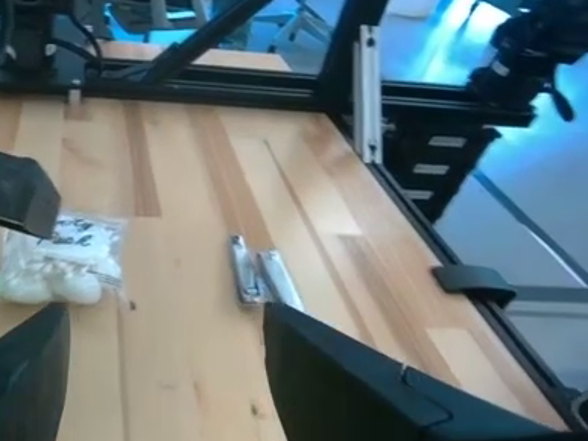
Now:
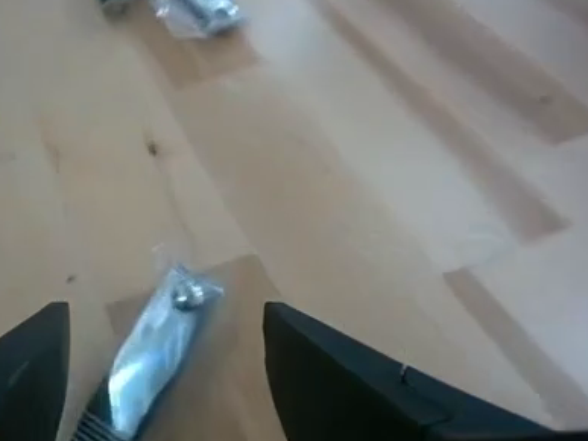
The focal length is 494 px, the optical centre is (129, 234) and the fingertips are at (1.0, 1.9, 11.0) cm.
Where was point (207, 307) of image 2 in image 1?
out of view
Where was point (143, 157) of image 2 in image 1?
[248, 414]
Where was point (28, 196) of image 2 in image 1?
[180, 417]
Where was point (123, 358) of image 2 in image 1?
out of view
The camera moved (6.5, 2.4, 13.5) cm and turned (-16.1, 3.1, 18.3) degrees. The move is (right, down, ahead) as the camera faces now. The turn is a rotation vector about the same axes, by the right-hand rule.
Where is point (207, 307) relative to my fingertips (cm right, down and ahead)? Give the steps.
In image 1: out of view, so can't triangulate
Depth by eye: about 12.5 cm
Right of the camera = (x - centre x) * depth / focal length = (207 - 129) * 12.5 / 494 = 2.0 cm
Down from the camera = (y - centre y) * depth / focal length = (307 - 234) * 12.5 / 494 = 1.8 cm
From the fingertips = (right, down, depth) - fingertips = (2.0, 1.8, 12.5) - (1.0, 1.9, 11.0) = (1.0, -0.1, 1.5) cm
If I closed now, would that point be between the fingertips? maybe
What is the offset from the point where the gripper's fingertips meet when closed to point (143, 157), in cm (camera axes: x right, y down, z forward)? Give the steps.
In image 1: (248, 414)
Lens distortion: small
Corrected for the turn = (248, 414) rotated by (16.1, -3.1, -18.3) degrees = (241, 230)
Disparity in x = 241 - 143 = 98 px
Pixels from centre = 241 - 129 = 112 px
Depth = (focal length * move right - pixels from centre * move ahead) / disparity = (494 * 6.5 - 112 * 13.5) / 98 = (3211 - 1512) / 98 = 1699 / 98 = 17.3 cm
Right of the camera = (x - centre x) * depth / focal length = (143 - 129) * 17.3 / 494 = 0.5 cm
Down from the camera = (y - centre y) * depth / focal length = (157 - 234) * 17.3 / 494 = -2.7 cm
From the fingertips = (right, down, depth) - fingertips = (0.5, -2.7, 17.3) - (1.0, 1.9, 11.0) = (-0.5, -4.6, 6.3) cm
If I closed now, would that point be between the fingertips? no
